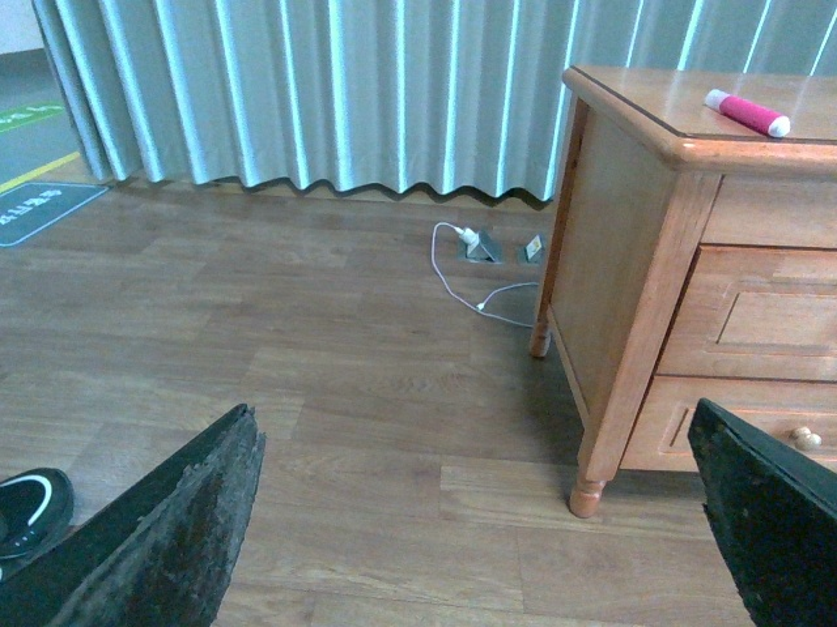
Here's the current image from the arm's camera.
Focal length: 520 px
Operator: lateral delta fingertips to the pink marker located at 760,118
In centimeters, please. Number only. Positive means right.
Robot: +26.6
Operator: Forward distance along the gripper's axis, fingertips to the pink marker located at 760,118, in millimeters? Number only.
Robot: 362
